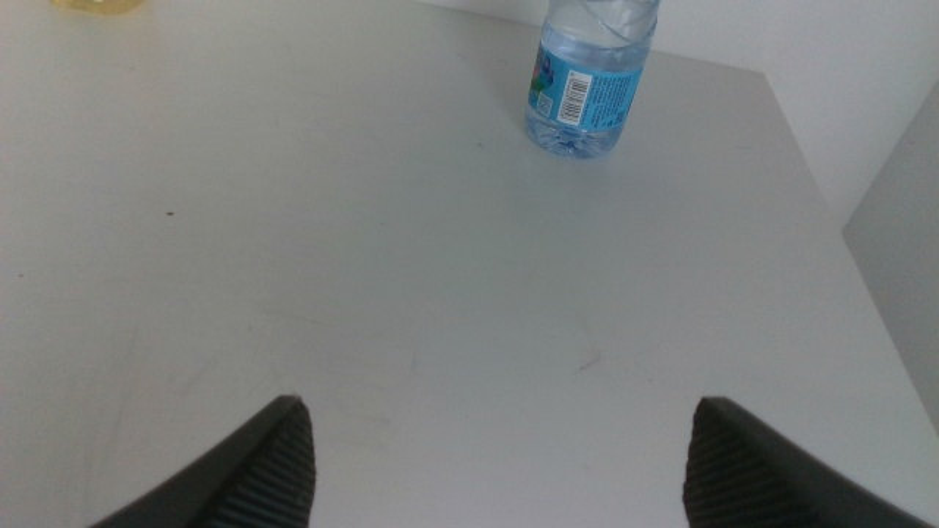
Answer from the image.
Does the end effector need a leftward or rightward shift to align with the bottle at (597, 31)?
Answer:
right
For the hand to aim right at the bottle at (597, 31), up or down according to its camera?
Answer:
up
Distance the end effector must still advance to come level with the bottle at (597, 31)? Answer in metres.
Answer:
0.298
